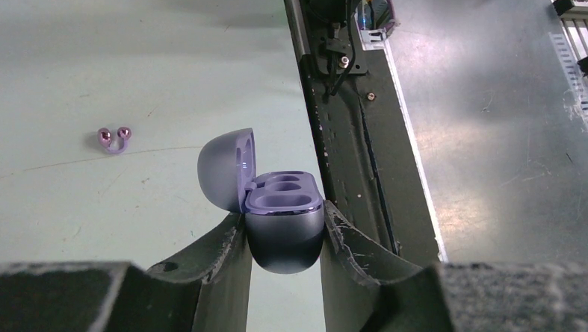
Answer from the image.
Q: Tell me the distance from the viewpoint to the spot at pixel x=208, y=13. Measure in millimetres. Answer in a sentence.
A: The depth of the spot at pixel x=208, y=13 is 381 mm.
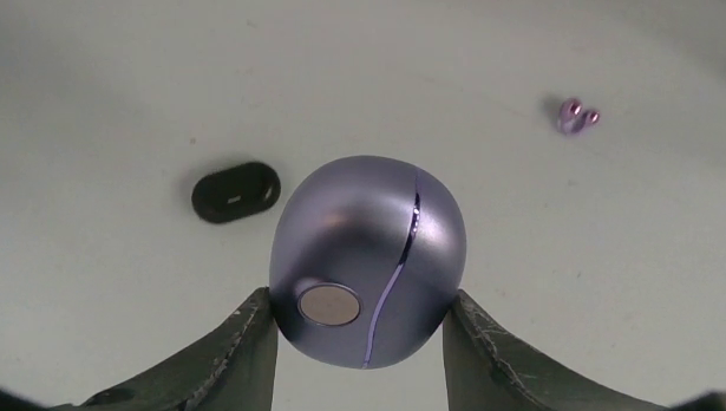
Q: Tell me the distance from the viewpoint to the spot at pixel x=337, y=337. Measure in millimetres. Answer in a sentence.
A: The depth of the spot at pixel x=337, y=337 is 128 mm.
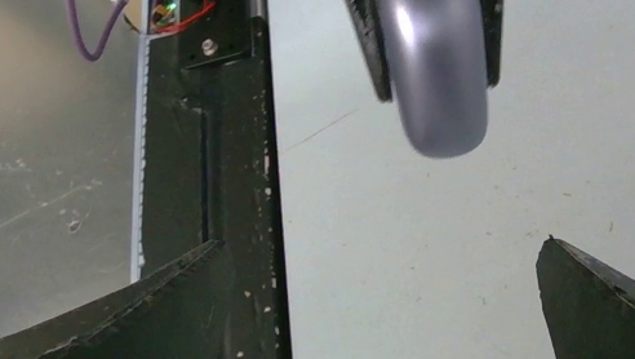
Q: Tell me the distance from the viewpoint to the spot at pixel x=22, y=127. Measure in millimetres. Answer in a sentence.
A: The depth of the spot at pixel x=22, y=127 is 585 mm.
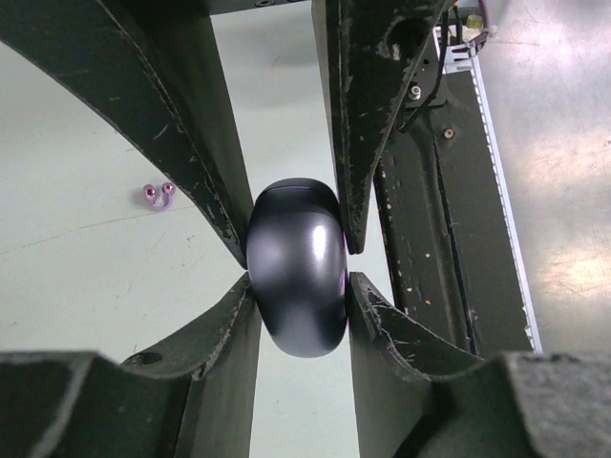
Q: Tell me the distance from the viewpoint to the spot at pixel x=520, y=93. Measure in millimetres. Answer in a sentence.
A: The depth of the spot at pixel x=520, y=93 is 438 mm.
